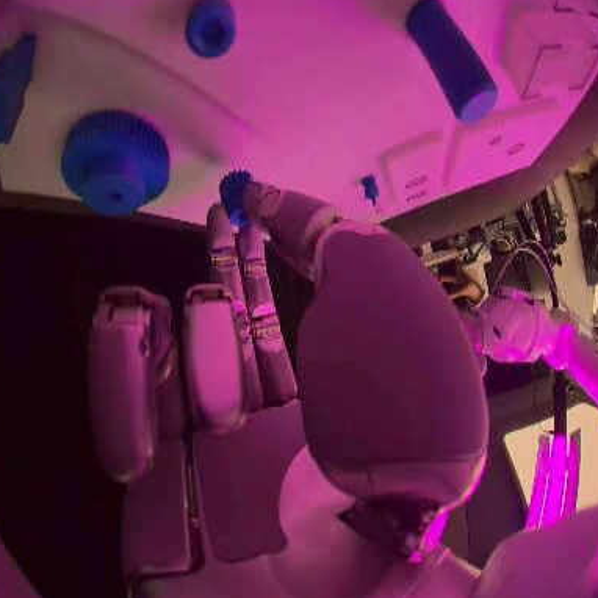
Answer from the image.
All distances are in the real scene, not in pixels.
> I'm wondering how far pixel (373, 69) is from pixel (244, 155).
84 mm.
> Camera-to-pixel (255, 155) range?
120 mm.
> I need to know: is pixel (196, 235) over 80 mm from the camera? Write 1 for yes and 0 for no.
1
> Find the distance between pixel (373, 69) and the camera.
66 mm.
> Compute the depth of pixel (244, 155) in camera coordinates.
117 mm.
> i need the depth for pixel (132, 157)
72 mm.
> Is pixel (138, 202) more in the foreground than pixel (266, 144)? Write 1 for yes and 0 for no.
1
